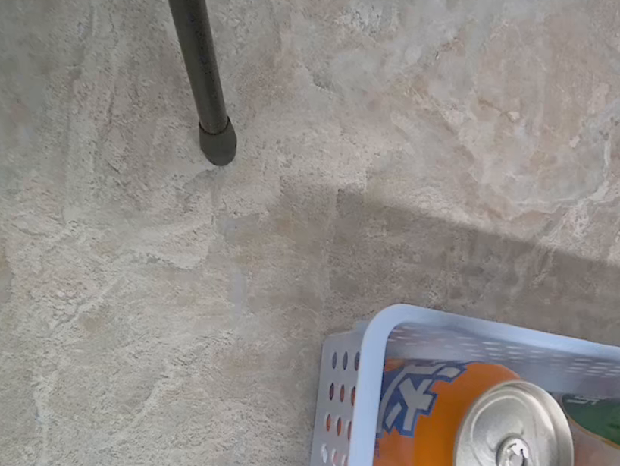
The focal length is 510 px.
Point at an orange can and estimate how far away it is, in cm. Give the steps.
Location: (476, 445)
Edges: (377, 442), (572, 461)
Apparent span = √((572 - 377)² + (461 - 442)²) = 196 px
Physical span ≈ 7.3 cm
Depth = focal length · physical span / apparent span = 510 · 7.3 / 196 = 19.0 cm
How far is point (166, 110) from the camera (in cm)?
25.7
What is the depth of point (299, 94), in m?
0.283
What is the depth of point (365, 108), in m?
0.297
